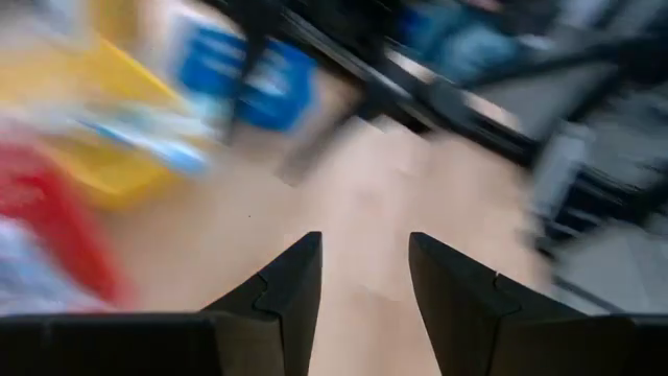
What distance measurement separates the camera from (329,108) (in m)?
0.49

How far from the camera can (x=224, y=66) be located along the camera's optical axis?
0.44m

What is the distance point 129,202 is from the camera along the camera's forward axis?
286 millimetres

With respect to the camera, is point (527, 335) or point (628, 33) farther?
point (628, 33)

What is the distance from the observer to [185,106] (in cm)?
29.9

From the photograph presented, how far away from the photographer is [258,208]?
0.34 metres

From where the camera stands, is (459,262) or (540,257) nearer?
(459,262)

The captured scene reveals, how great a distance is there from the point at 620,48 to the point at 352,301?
0.47 metres

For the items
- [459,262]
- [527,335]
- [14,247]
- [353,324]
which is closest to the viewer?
[527,335]

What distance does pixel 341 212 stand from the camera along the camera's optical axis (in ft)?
1.23

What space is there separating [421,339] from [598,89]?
43.6cm

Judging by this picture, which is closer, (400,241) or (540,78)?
(400,241)

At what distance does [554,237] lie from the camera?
0.48 m

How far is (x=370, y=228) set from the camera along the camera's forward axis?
375mm

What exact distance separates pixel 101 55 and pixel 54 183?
15.8cm

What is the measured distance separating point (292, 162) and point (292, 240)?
0.10 m

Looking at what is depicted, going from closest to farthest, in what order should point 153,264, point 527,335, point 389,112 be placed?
point 527,335 → point 389,112 → point 153,264

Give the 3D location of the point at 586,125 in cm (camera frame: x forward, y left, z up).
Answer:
(50.7, -37.8, 9.9)

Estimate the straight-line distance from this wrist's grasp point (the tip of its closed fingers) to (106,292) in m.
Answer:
0.20

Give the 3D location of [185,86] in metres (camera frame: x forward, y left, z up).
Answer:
(0.411, 0.185, 0.128)

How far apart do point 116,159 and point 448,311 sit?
0.28 metres

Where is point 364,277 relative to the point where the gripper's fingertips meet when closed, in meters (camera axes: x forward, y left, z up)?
(0.224, -0.017, -0.066)

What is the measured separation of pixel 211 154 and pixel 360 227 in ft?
0.59

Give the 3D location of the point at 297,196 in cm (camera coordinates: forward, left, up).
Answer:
(36.7, 4.2, -0.6)

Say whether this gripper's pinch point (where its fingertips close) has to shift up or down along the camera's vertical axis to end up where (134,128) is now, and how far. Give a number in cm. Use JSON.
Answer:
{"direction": "up", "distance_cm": 7.1}

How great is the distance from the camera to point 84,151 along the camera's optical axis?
0.27 metres

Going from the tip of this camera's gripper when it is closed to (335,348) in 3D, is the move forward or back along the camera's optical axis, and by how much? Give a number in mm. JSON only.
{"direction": "forward", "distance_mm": 170}
